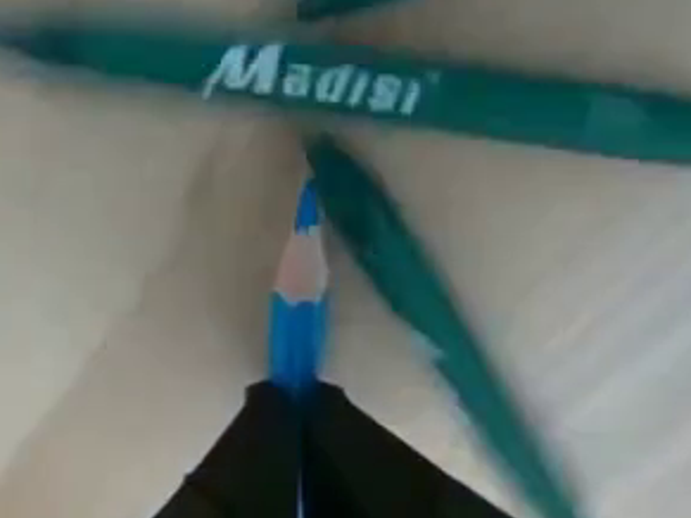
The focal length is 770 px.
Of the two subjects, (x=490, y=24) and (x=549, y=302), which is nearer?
(x=490, y=24)

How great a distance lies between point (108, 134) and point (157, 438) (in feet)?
0.16

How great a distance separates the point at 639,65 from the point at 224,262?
5.4cm

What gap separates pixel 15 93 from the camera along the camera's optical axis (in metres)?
0.08

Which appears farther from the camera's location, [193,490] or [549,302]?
[549,302]

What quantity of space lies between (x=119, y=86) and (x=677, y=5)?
6.2 cm

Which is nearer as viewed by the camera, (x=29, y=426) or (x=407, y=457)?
(x=407, y=457)

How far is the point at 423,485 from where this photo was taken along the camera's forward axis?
75 millimetres

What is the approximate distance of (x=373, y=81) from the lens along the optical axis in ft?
0.28

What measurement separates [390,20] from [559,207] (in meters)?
0.03

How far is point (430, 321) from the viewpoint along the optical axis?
106 millimetres

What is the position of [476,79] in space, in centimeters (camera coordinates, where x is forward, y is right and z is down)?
(8.9, 1.4, -2.0)

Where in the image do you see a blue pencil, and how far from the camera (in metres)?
(290, 307), 0.100 metres

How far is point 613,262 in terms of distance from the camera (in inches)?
4.28

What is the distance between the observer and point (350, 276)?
102 mm

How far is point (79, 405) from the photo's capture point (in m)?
0.11

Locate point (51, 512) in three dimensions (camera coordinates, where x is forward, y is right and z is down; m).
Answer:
(0.119, -0.048, 0.042)

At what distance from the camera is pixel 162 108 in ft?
0.28
